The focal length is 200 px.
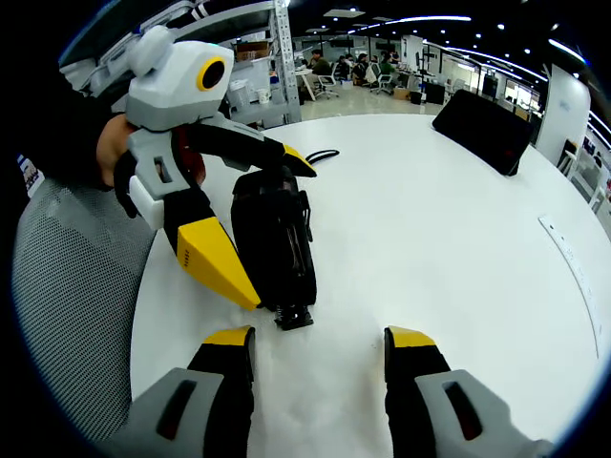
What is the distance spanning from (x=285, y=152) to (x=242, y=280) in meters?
0.147

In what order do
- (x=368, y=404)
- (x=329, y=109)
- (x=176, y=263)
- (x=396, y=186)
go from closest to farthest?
(x=368, y=404) → (x=176, y=263) → (x=396, y=186) → (x=329, y=109)

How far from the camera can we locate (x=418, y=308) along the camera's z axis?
0.449ft

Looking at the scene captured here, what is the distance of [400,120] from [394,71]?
17.254 ft

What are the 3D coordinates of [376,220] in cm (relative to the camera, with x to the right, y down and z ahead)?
(6.6, -1.4, 20.3)

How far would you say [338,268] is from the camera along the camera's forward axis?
0.171 meters

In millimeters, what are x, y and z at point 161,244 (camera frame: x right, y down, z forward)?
(-206, 14, 219)

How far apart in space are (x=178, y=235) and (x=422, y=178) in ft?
0.922

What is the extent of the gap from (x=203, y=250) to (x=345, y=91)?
5.537 meters

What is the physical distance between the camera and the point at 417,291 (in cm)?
14.6

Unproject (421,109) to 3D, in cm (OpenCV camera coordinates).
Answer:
(216.1, -250.2, 305.5)

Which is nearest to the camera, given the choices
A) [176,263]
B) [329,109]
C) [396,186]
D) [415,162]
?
[176,263]

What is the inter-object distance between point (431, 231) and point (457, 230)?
0.118 ft

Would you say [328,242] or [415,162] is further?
[415,162]

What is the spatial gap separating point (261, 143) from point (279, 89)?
50.29 inches

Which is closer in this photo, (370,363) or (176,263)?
(370,363)

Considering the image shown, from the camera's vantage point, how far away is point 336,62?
3661 mm

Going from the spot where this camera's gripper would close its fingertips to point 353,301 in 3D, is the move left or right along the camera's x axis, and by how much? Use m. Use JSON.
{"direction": "right", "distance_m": 0.028}

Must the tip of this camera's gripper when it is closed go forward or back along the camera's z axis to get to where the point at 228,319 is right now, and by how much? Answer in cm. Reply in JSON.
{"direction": "forward", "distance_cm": 2.3}

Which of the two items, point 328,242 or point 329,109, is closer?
point 328,242

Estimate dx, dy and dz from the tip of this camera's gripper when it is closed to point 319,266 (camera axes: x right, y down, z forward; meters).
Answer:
(0.001, -0.034, 0.050)

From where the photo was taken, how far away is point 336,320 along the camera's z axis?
0.465 feet

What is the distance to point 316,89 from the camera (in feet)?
12.287

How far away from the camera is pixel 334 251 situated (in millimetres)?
184

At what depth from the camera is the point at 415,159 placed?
280 millimetres

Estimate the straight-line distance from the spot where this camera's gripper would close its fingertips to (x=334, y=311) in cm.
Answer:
2.4

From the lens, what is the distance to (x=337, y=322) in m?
0.140
